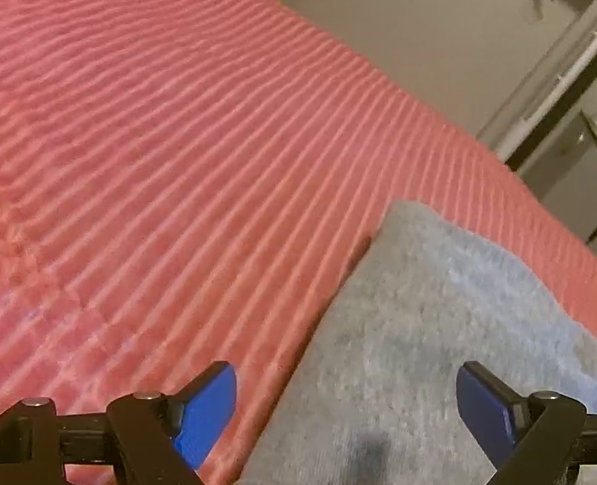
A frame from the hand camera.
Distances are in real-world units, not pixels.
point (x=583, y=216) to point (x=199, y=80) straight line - 54.0in.
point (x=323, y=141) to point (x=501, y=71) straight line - 62.7in.
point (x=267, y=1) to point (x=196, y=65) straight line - 11.0in.
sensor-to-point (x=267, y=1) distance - 24.7in.
